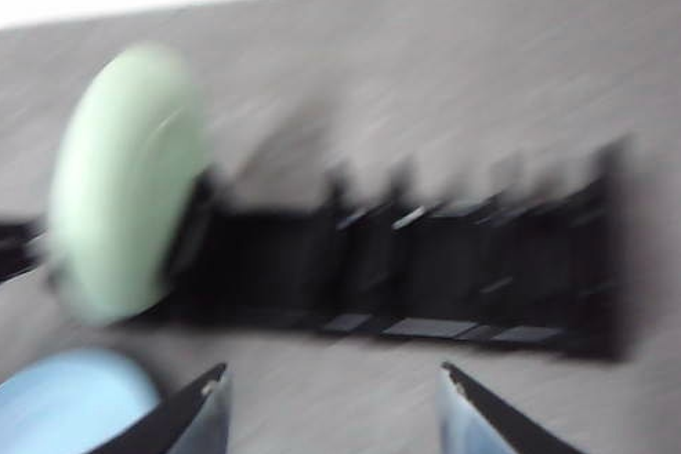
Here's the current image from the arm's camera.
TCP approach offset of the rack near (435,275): 29.6 cm
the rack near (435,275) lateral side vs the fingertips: Right
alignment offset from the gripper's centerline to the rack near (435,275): Right: 7.3 cm, down: 10.0 cm
